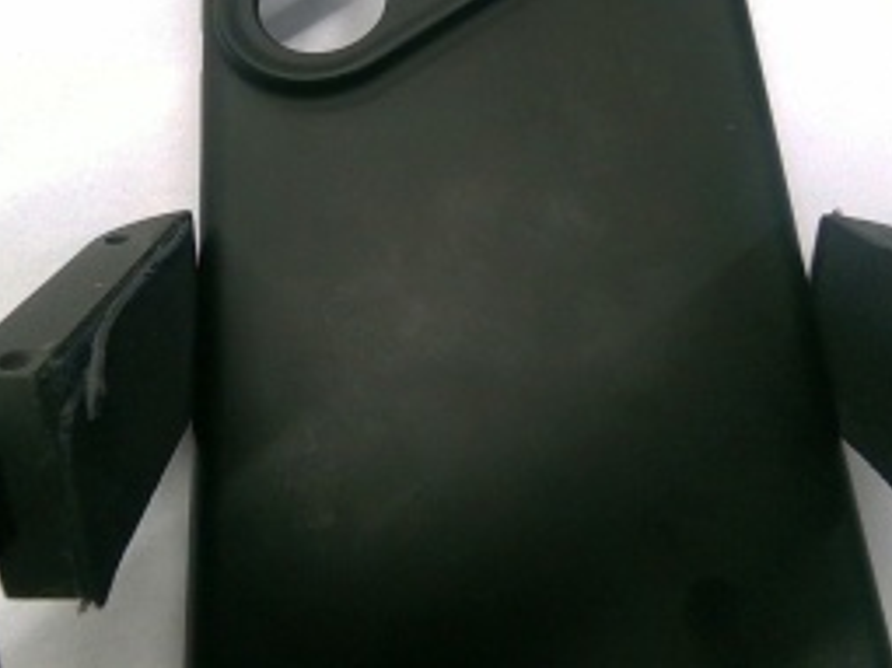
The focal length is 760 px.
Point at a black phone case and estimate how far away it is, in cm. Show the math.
Location: (522, 470)
Edges: (204, 248), (795, 248)
Apparent size = 795 − 204 = 591 px
True size ≈ 6.8 cm
Distance from the camera = focal length × true size ÷ apparent size = 760 × 6.8 ÷ 591 = 8.7 cm
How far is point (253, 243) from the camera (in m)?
0.09
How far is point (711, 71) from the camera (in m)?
0.09
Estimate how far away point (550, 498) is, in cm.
7.9
